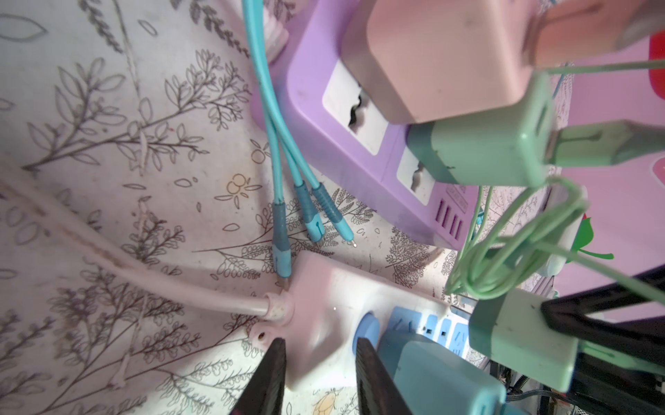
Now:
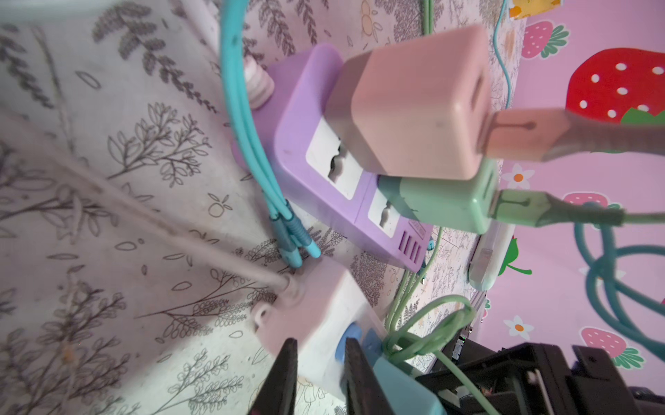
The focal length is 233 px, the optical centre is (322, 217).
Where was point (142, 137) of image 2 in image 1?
[192, 81]
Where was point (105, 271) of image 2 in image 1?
[167, 204]
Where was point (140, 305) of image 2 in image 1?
[196, 240]
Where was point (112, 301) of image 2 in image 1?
[174, 232]
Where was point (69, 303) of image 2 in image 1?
[140, 229]
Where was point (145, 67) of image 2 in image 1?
[192, 17]
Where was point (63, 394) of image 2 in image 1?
[140, 311]
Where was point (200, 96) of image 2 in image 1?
[239, 44]
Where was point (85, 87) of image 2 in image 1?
[145, 34]
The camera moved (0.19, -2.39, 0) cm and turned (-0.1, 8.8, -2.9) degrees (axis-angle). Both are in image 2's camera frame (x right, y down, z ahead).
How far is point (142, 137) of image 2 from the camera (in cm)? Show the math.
In image 1: (192, 81)
Lens distortion: small, but non-square pixels can throw off triangulation
Depth ≈ 7.5 cm
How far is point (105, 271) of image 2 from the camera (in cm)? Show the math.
In image 1: (167, 204)
Lens distortion: small
Without the rotation = (167, 204) rotated by (0.1, -8.8, 2.9) degrees = (110, 192)
Disparity in y = 192 - 271 = -79 px
Pixels from centre = 192 - 217 = -25 px
Depth = (focal length · move down - pixels from centre · move ahead) / disparity = (233 · (-2.39) - (-25) · 0) / (-79) = (-556.87 - 0) / (-79) = -556.87 / (-79) = 7.0 cm
